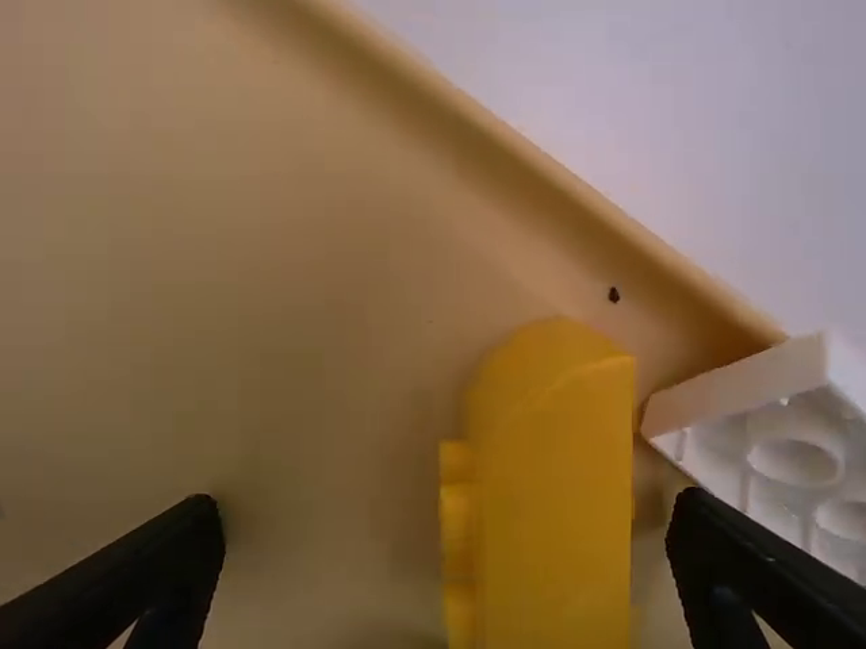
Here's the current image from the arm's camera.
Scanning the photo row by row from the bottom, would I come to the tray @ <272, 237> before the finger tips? no
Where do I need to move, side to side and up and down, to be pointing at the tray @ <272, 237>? left: 0.030 metres and up: 0.047 metres
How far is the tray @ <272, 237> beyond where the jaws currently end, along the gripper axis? 0.019 metres
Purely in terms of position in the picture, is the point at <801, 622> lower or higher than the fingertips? lower
